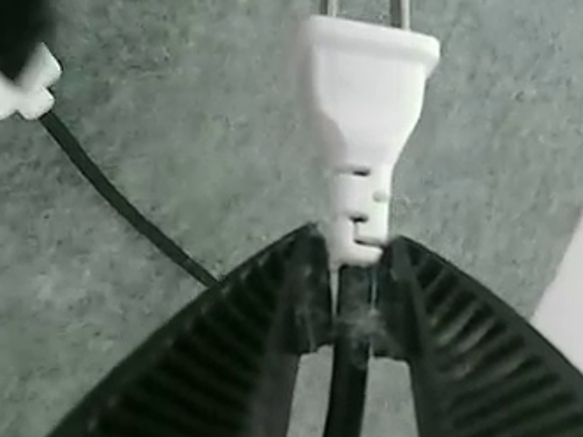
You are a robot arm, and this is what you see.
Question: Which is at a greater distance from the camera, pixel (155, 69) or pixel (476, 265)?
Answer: Pixel (476, 265).

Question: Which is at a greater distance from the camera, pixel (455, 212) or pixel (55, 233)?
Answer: Pixel (455, 212).

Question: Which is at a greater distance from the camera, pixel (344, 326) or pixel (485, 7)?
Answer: Pixel (485, 7).

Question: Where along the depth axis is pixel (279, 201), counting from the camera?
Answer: 36.4 centimetres.

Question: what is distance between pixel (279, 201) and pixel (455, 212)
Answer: 11.4 centimetres.

